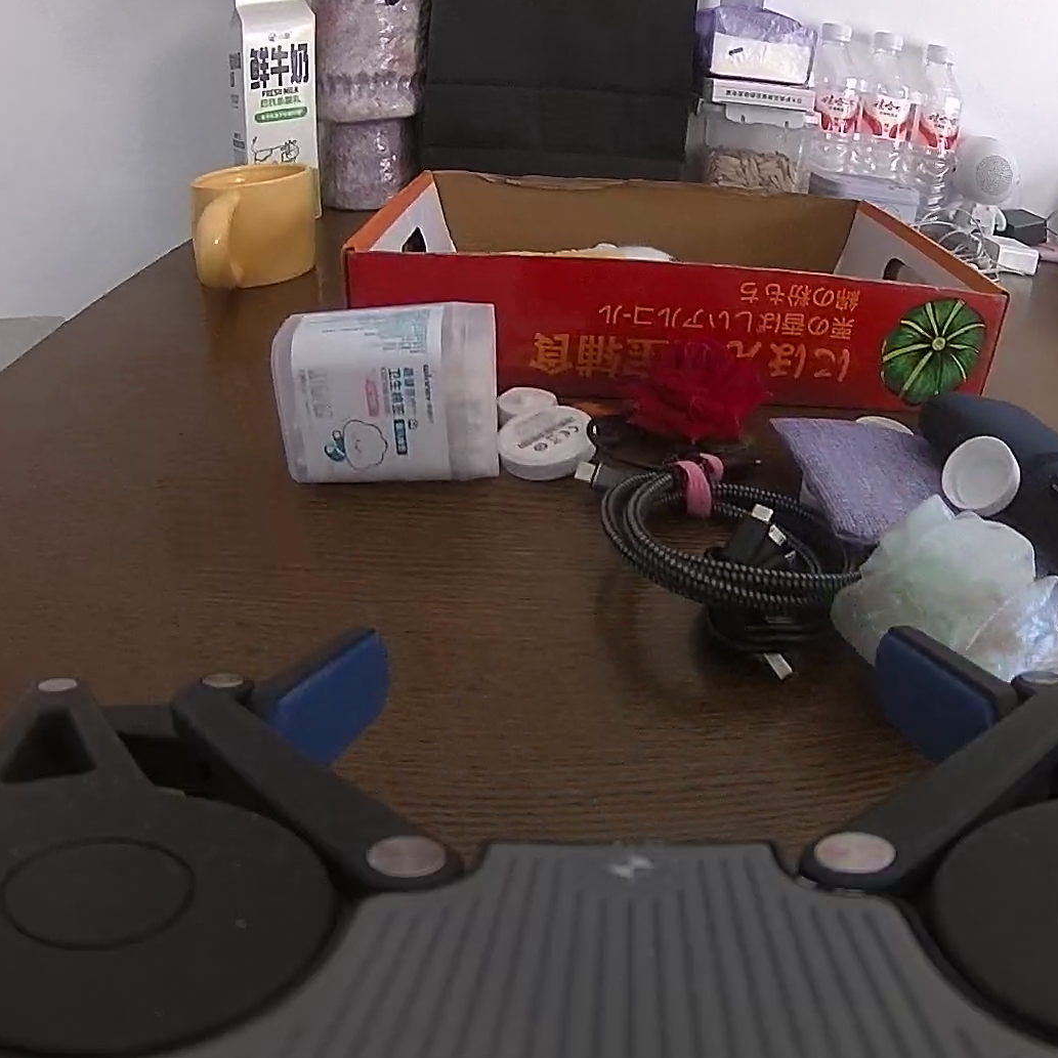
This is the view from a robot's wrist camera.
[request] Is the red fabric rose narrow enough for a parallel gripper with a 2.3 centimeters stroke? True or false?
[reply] False.
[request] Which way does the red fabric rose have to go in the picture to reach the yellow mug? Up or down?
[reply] Up.
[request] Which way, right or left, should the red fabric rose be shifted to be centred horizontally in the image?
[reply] Left.
